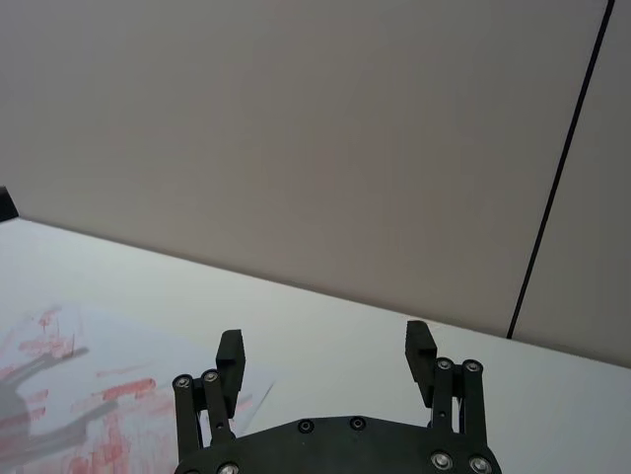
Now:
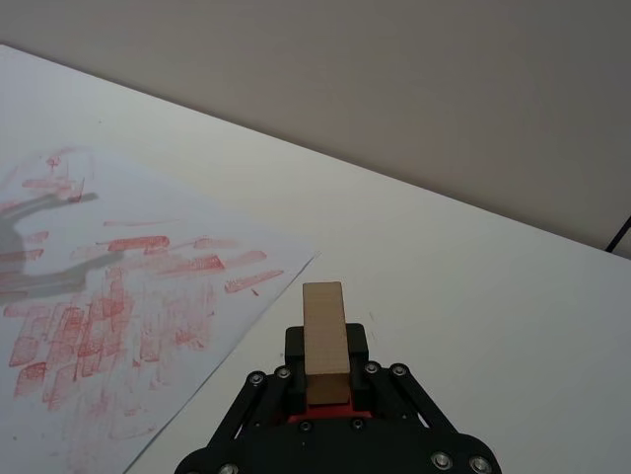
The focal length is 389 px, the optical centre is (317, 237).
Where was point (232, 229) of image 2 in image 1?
[207, 364]
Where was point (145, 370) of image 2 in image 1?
out of view
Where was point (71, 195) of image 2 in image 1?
[64, 351]
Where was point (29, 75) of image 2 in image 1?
[12, 238]
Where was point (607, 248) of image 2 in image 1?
[507, 335]
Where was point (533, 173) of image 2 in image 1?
[441, 282]
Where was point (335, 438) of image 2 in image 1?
on the gripper
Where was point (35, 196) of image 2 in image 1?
[31, 357]
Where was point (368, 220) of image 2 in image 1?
[317, 340]
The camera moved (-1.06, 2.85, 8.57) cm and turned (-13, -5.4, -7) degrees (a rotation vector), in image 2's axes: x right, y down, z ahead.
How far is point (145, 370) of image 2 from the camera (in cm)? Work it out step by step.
In image 1: out of view, so can't triangulate
Estimated depth ≈ 20.3 cm
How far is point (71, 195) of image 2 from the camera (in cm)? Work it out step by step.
In image 1: (64, 351)
Lens distortion: small
Without the rotation = (64, 351) rotated by (13, 5.4, 7) degrees = (114, 230)
Disparity in x = 114 - 71 = 43 px
Pixels from centre = 114 - 317 = -203 px
Depth = (focal length × move right - pixels from centre × move ahead) / disparity = (389 × (-1.06) - (-203) × 8.57) / 43 = (-412.34 - (-1739.71)) / 43 = 1327.37 / 43 = 30.9 cm
